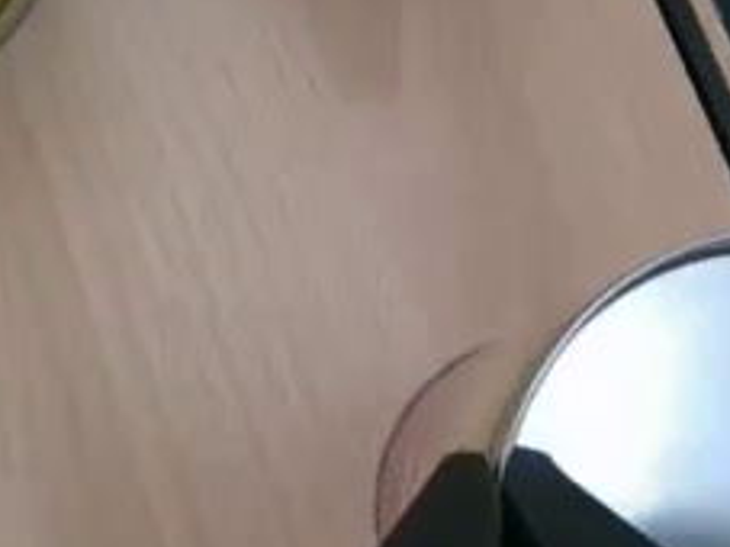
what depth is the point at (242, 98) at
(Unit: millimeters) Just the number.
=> 204
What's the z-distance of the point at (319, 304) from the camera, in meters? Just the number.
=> 0.199
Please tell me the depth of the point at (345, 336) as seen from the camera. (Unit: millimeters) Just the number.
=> 199
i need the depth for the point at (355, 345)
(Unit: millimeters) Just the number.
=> 198
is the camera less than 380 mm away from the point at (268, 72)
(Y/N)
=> Y
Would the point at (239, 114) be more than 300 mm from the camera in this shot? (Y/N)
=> N
